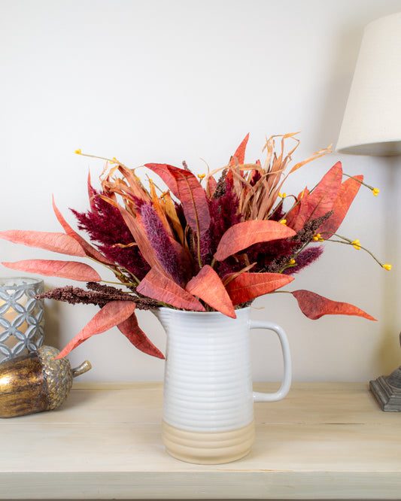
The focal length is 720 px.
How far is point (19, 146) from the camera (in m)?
1.340
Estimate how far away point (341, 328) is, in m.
1.365
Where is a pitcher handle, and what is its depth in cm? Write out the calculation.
Location: (285, 359)
Edge pixels: (272, 322), (277, 399)
Size in the image = √((277 - 272)² + (399 - 322)²) = 77 px
True size ≈ 11.5 cm
Distance from the camera = focal length · true size / size in the image = 720 · 11.5 / 77 = 107.5 cm
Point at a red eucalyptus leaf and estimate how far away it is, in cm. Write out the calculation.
Location: (325, 306)
Edge pixels: (293, 295), (375, 319)
Size in the image = √((375 - 293)² + (319 - 295)²) = 85 px
True size ≈ 12.3 cm
Distance from the camera = focal length · true size / size in the image = 720 · 12.3 / 85 = 104.2 cm
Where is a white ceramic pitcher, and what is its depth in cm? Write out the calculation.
Location: (212, 384)
Edge pixels: (208, 463), (217, 312)
Size in the image = √((217 - 208)² + (463 - 312)²) = 151 px
True size ≈ 20.9 cm
Distance from the camera = focal length · true size / size in the image = 720 · 20.9 / 151 = 99.7 cm
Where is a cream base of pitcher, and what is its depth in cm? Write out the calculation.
Location: (208, 444)
Edge pixels: (164, 444), (251, 444)
Size in the image = 251 - 164 = 87 px
True size ≈ 12.1 cm
Distance from the camera = focal length · true size / size in the image = 720 · 12.1 / 87 = 100.1 cm
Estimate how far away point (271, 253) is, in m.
0.974
